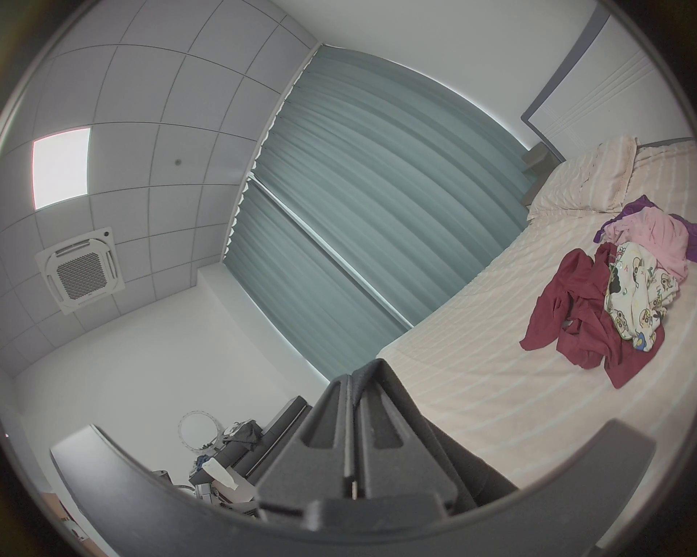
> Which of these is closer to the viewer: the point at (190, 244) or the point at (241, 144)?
the point at (241, 144)
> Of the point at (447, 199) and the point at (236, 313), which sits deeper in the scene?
the point at (236, 313)
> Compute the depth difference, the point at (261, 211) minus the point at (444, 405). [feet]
5.4 ft
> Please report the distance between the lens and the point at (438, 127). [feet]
3.7 ft
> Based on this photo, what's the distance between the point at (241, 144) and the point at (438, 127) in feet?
6.6 ft
